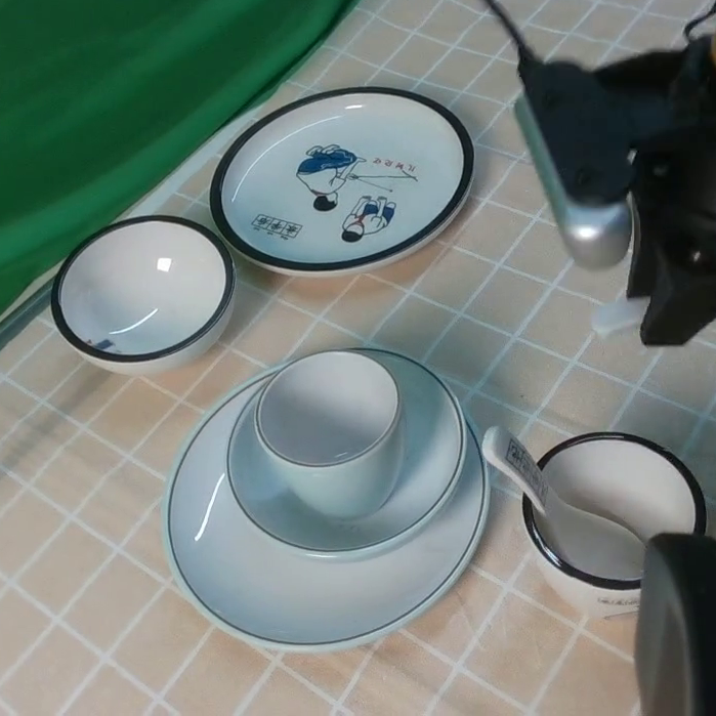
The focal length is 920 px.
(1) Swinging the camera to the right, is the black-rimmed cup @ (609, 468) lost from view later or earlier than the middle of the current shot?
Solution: Later
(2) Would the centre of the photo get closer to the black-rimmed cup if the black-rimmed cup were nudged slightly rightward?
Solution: No
